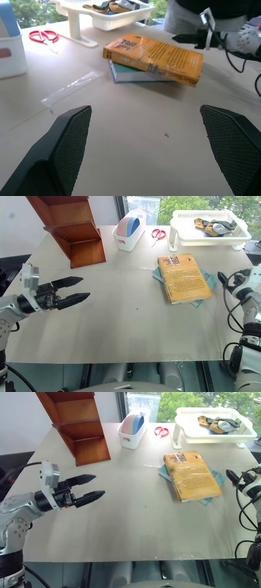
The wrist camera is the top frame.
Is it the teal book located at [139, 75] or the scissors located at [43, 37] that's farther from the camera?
the scissors
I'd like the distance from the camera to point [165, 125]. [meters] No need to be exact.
~0.31m
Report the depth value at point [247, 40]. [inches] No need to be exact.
~16in
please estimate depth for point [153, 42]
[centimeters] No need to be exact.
~44cm
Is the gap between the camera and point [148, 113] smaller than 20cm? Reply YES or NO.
NO
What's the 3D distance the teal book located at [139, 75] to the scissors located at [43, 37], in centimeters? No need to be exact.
~34cm
